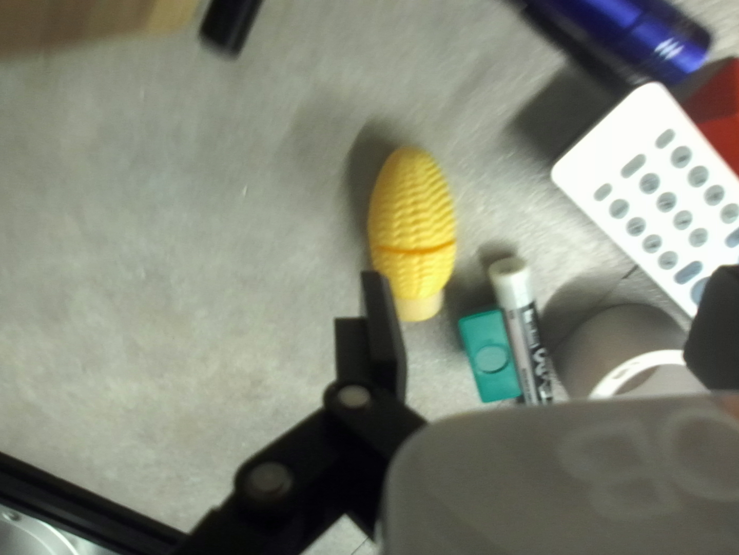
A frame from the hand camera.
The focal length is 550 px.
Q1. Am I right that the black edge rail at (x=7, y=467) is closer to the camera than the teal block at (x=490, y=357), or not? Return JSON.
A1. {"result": false}

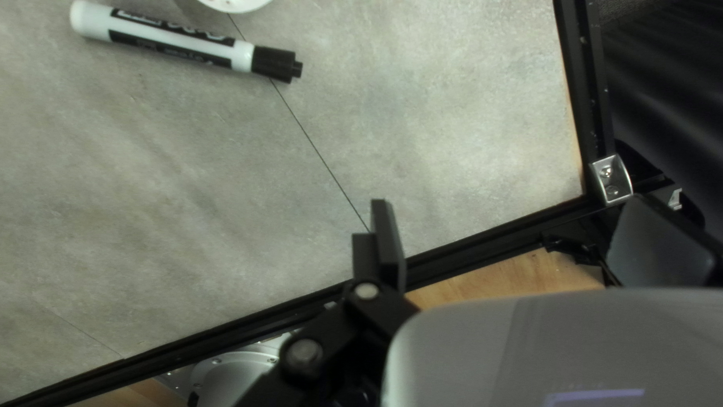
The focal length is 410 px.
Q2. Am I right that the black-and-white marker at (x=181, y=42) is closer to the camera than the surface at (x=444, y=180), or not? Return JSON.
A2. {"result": true}

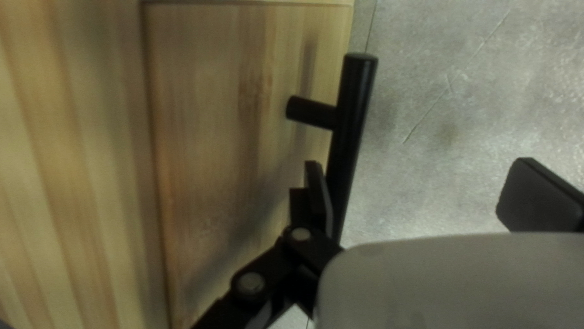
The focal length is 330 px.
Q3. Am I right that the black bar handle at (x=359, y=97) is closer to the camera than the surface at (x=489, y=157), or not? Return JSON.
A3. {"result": true}

